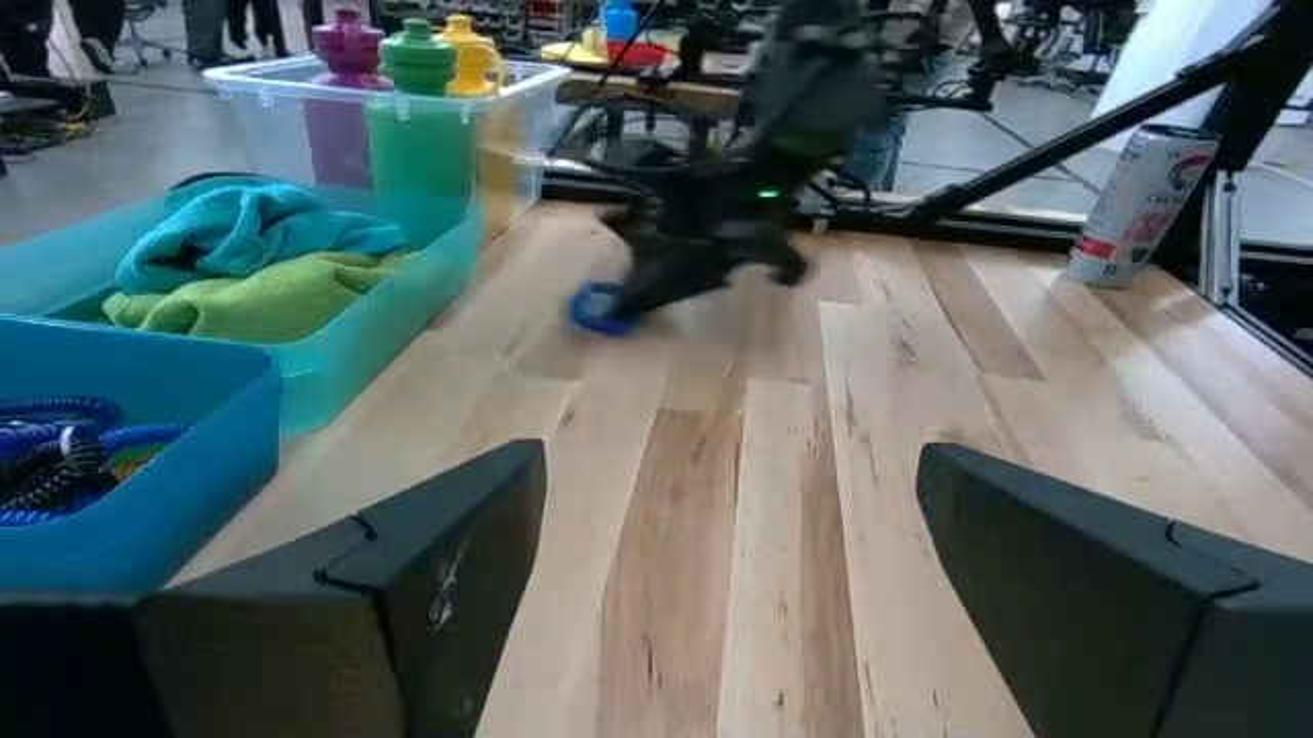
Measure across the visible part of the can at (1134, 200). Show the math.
True size ≈ 7.6 cm
Opposite edges: (1109, 184), (1172, 223)
Size in pixels = √((1172 − 1109)² + (223 − 184)²) = 74 px
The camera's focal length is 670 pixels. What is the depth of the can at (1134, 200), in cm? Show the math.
Distance from the camera = focal length × true size / size in pixels = 670 × 7.6 / 74 = 68.8 cm
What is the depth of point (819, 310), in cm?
57.4
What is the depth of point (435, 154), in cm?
55.0
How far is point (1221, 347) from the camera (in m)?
0.593
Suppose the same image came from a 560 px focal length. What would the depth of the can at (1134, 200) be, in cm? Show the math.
Distance from the camera = focal length × true size / size in pixels = 560 × 7.6 / 74 = 57.5 cm
